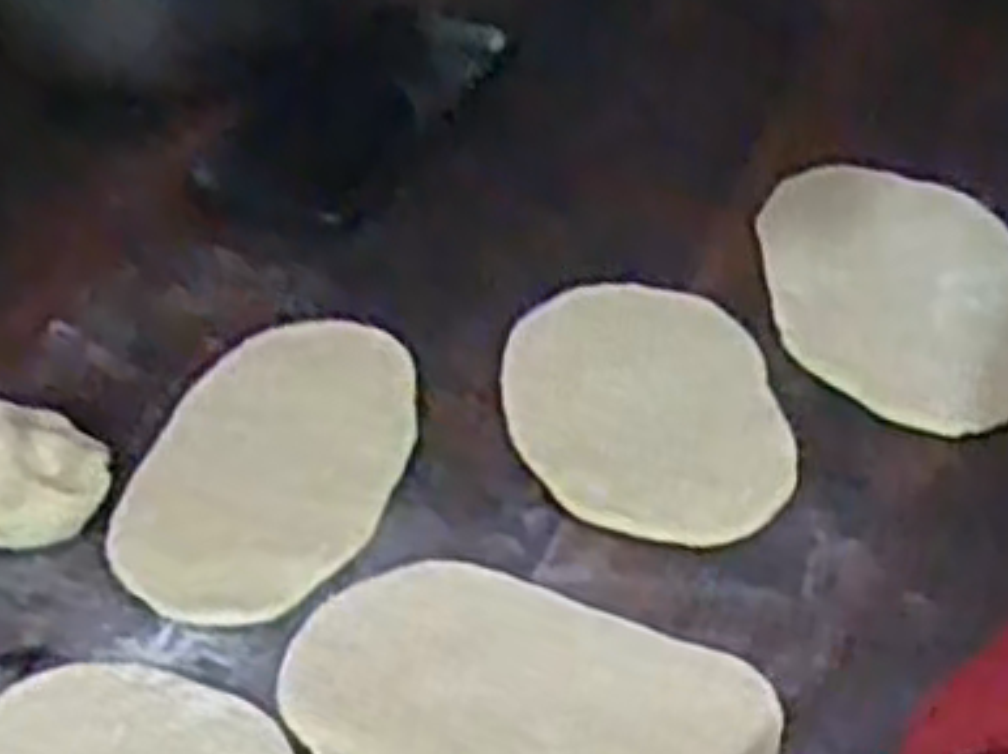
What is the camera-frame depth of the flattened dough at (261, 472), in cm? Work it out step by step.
Edges: (368, 324), (177, 623)
Physical span parallel to the image plane ≈ 12.2 cm
Span in the image = √((368 - 177)² + (623 - 324)²) = 355 px
Focal length ≈ 1670 px
Depth = focal length · physical span / span in the image = 1670 · 12.2 / 355 = 57.4 cm
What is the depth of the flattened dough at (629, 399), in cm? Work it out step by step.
Edges: (503, 422), (790, 422)
Physical span parallel to the image plane ≈ 10.2 cm
Span in the image = 790 - 503 = 287 px
Depth = focal length · physical span / span in the image = 1670 · 10.2 / 287 = 59.4 cm
